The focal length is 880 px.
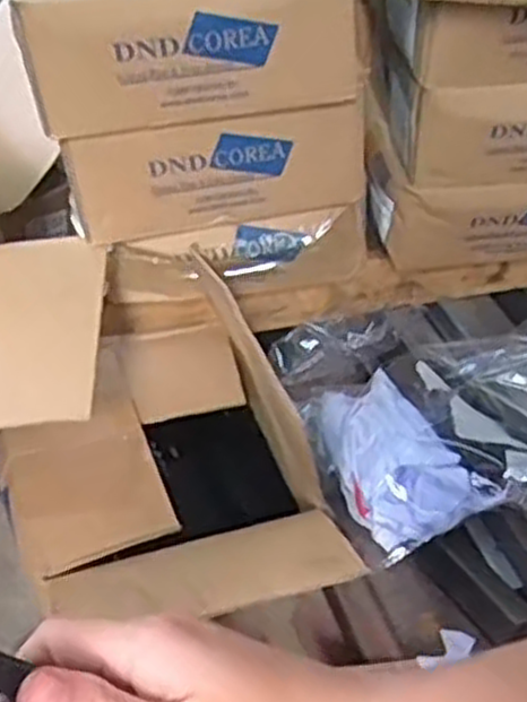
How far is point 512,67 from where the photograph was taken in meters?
0.89

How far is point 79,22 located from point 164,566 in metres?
0.48

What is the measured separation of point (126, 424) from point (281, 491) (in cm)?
18.5

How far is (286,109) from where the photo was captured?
871mm

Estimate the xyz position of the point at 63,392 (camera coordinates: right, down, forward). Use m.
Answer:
(-0.180, 0.038, 0.812)

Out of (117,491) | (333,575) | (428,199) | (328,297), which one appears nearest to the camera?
(333,575)

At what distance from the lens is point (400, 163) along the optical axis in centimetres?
103.2

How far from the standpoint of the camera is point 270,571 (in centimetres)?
76.2

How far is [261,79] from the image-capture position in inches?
33.12

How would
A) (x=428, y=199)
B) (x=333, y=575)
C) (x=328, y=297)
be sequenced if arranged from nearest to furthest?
(x=333, y=575), (x=428, y=199), (x=328, y=297)

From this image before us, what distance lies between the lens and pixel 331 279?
3.625 ft

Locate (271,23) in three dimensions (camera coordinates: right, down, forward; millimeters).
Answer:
(8, -296, 797)

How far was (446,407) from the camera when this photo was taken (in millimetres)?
942

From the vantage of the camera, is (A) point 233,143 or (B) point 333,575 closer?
(B) point 333,575

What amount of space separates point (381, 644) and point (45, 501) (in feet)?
1.19

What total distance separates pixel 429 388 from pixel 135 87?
441mm

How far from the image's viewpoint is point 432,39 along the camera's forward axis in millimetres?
865

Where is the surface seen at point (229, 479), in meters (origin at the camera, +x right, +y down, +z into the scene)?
(-0.038, 0.145, 0.996)

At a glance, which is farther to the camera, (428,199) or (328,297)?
(328,297)

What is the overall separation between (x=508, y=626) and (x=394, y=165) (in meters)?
0.53

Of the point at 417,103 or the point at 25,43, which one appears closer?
the point at 25,43

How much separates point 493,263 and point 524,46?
327 millimetres

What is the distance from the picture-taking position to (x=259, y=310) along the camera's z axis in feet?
3.73
